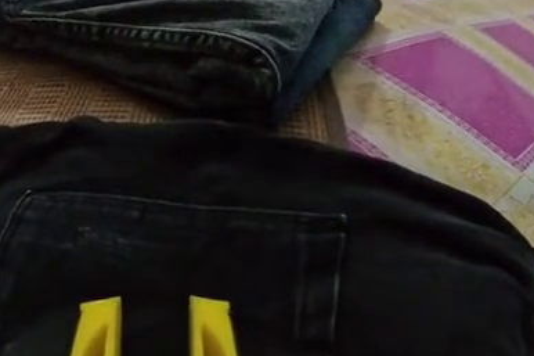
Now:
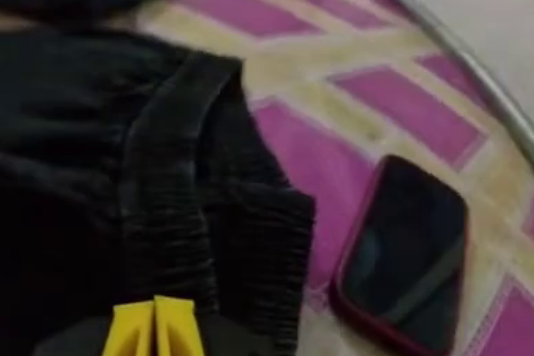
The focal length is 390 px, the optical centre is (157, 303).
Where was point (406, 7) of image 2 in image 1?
out of view
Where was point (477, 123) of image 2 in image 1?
out of view
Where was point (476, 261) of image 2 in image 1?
out of view
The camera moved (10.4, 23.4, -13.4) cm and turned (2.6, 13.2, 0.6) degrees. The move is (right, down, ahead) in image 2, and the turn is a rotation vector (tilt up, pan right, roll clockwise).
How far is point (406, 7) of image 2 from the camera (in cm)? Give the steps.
In image 1: out of view, so can't triangulate
Estimated depth ≈ 65.4 cm
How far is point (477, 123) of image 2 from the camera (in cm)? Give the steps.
In image 1: out of view, so can't triangulate
Estimated depth ≈ 40.8 cm
